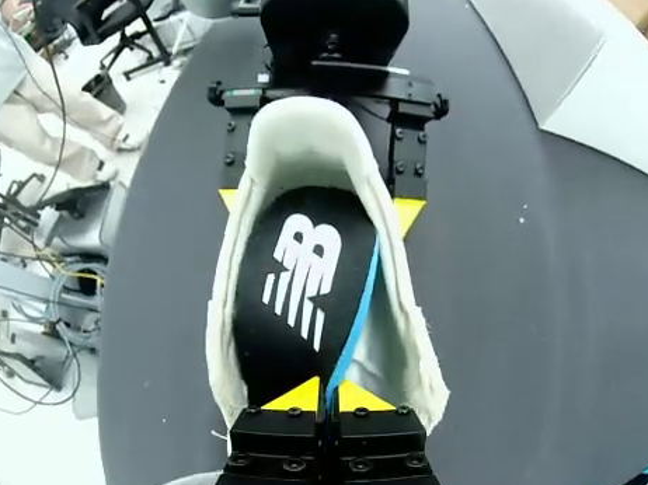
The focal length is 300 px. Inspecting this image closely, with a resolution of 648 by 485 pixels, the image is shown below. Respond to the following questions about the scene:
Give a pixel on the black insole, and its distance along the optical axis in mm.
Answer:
(300, 279), 118 mm

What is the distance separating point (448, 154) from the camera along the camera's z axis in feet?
0.74

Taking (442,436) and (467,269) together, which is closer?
(442,436)

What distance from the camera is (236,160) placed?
0.543 feet

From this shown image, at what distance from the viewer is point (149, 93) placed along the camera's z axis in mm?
1369

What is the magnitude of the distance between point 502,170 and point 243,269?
228 millimetres

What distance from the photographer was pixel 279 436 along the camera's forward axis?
0.233 feet

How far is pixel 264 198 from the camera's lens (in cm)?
12.6

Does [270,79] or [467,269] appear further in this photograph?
[467,269]

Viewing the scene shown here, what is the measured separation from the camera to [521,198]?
0.21 metres

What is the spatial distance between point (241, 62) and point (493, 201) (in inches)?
11.38

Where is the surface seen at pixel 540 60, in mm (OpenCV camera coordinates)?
(226, -202, 208)

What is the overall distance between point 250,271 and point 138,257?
0.15m

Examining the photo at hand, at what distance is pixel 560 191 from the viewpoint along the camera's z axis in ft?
0.70

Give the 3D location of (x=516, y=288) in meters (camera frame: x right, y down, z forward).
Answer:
(0.146, 0.031, 0.189)

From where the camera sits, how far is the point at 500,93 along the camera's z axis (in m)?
0.26

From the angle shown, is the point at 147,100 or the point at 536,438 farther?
the point at 147,100

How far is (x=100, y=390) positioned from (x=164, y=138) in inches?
9.45
